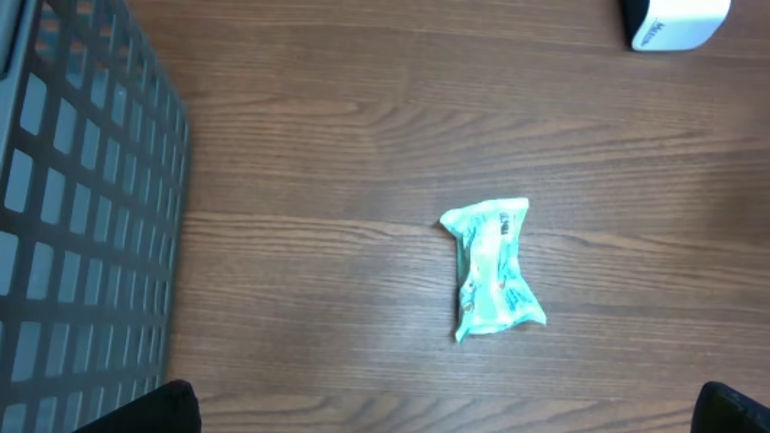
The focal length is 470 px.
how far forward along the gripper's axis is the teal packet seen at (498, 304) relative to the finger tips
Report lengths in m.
0.285 m

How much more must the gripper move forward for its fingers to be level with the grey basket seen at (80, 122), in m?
0.177 m

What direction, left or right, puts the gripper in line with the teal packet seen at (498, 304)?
Right

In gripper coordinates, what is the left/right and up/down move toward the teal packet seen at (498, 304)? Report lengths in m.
Right: 0.053 m / down: 0.165 m

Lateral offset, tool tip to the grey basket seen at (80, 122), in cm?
Left: 18.9 cm

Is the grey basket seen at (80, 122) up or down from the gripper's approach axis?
Up

